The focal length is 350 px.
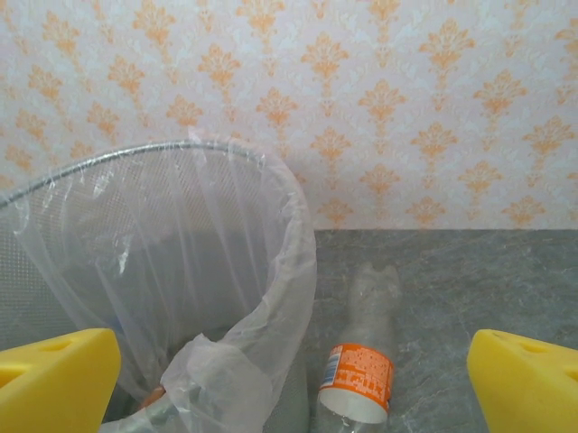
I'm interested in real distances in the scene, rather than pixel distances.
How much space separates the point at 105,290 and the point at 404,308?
36.0 cm

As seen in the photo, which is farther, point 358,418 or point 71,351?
point 358,418

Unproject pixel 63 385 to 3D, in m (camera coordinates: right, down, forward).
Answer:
(-0.048, 0.036, 0.073)

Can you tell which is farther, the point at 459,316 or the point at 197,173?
the point at 459,316

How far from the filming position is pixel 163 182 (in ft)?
1.09

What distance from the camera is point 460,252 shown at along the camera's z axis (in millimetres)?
533

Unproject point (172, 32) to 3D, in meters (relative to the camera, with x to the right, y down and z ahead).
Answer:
(-0.156, -0.234, 0.454)

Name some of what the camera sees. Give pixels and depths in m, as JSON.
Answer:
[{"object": "bottle", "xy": [358, 379], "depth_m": 0.339}]

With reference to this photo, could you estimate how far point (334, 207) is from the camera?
0.59 m

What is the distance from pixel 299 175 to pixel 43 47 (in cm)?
40.8

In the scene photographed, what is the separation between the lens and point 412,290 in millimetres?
493

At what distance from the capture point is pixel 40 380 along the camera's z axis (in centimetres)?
6.7

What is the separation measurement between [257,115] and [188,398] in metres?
0.43

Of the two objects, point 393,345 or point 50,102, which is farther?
point 50,102

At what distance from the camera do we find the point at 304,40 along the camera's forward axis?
0.43m

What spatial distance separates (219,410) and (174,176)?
236mm

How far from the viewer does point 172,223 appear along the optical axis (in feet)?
1.18

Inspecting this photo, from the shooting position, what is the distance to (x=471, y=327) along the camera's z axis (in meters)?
0.44
